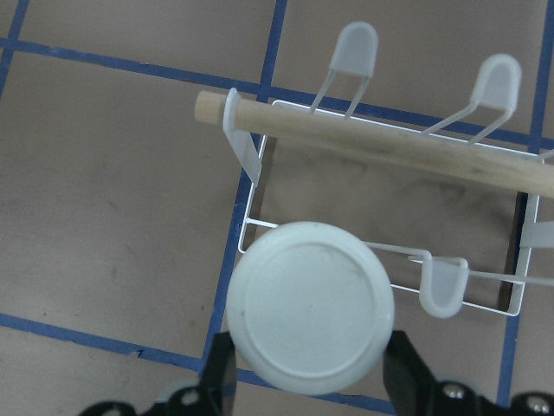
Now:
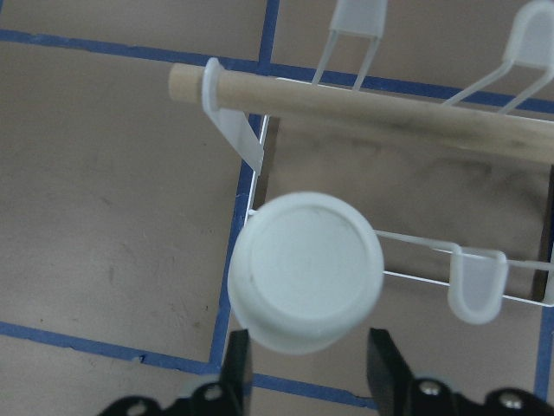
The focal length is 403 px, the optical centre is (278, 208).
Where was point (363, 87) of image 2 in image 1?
[354, 113]
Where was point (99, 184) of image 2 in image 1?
[107, 188]
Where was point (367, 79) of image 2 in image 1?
[358, 105]
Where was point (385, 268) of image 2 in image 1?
hidden
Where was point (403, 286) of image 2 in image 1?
hidden
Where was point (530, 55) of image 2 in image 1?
[491, 98]
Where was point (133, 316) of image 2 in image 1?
[133, 313]
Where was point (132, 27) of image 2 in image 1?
[144, 46]
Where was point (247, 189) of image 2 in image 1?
[245, 199]
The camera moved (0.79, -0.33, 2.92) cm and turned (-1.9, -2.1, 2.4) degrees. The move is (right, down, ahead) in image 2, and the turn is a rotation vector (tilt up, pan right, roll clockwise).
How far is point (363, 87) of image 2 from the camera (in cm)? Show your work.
In image 1: (354, 113)
Lens distortion: small
Without the rotation = (354, 113) rotated by (1.9, 2.1, -2.4) degrees = (366, 95)
Shift in y = 95 - 87 = 8 px, too small to triangulate
Depth: about 31.3 cm
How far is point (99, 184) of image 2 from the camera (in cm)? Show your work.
In image 1: (107, 188)
Lens distortion: small
Without the rotation = (107, 188) rotated by (1.9, 2.1, -2.4) degrees = (123, 182)
Shift in x = 123 - 99 = 24 px
Pixels from centre = 123 - 278 = -155 px
Depth = (focal length * move right - pixels from centre * move ahead) / shift = (403 * 0.79 - (-155) * 2.92) / 24 = (318.37 - (-452.6)) / 24 = 770.97 / 24 = 32.1 cm
